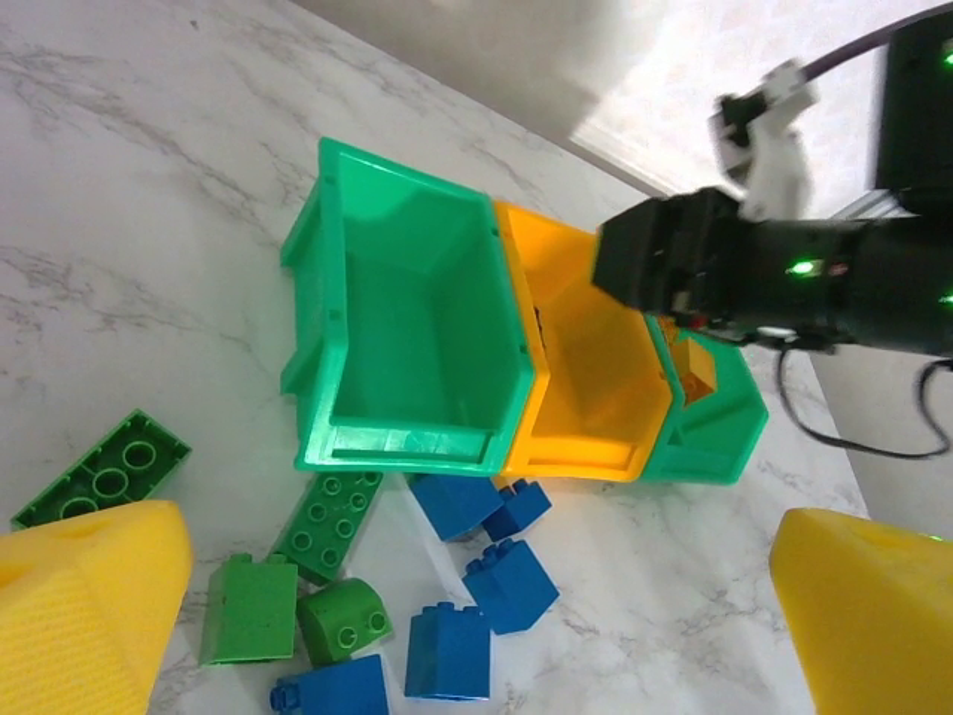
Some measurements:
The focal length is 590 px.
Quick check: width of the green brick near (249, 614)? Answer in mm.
38
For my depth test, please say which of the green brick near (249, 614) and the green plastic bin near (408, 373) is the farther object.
green plastic bin
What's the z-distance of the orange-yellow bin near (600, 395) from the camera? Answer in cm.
43.5
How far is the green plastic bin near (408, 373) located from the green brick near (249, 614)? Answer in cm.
17.6
